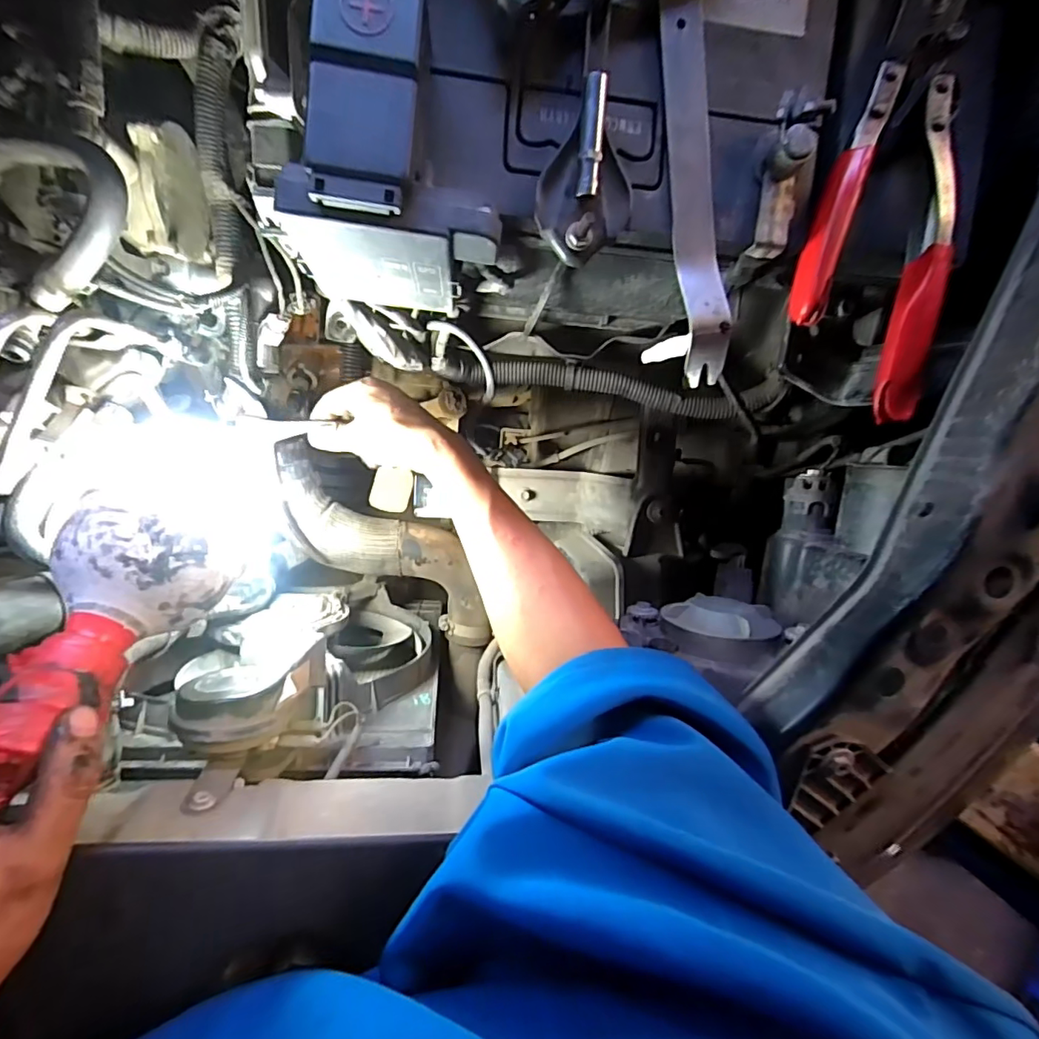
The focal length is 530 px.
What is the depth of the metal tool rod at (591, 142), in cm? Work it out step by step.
Edge pixels: (596, 69), (587, 198)
True span ≈ 6.3 cm
Apparent span = √((596 - 587)² + (198 - 69)²) = 129 px
Depth = focal length × true span / apparent span = 530 × 6.3 / 129 = 25.9 cm
